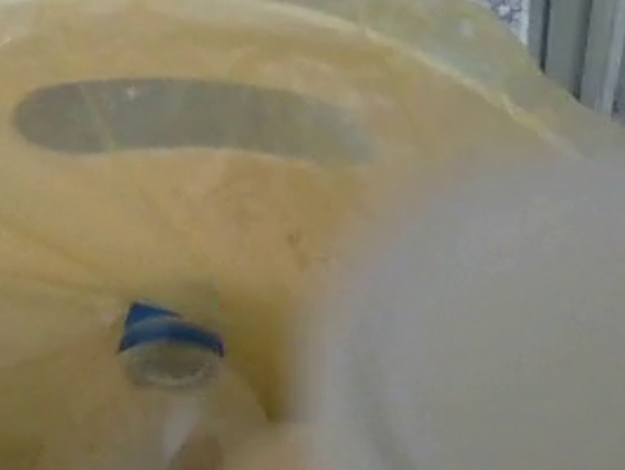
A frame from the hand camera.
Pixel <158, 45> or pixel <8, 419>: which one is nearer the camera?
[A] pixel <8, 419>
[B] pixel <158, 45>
[B] pixel <158, 45>
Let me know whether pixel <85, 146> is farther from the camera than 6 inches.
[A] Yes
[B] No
[A] Yes
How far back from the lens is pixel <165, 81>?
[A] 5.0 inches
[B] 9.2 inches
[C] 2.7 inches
[B] 9.2 inches
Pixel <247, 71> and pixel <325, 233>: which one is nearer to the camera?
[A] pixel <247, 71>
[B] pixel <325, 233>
[A] pixel <247, 71>
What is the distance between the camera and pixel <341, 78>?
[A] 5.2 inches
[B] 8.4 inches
[B] 8.4 inches
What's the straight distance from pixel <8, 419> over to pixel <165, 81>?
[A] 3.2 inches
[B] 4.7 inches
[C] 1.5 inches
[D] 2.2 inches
[B] 4.7 inches
